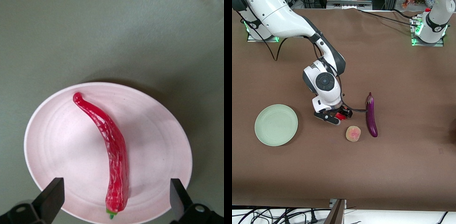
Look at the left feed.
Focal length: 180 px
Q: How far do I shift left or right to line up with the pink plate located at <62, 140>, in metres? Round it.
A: Looks like 0.07 m left.
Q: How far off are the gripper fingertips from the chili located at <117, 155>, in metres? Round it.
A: That's about 0.05 m.
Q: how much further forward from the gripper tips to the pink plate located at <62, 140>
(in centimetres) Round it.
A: I'd say 6 cm.
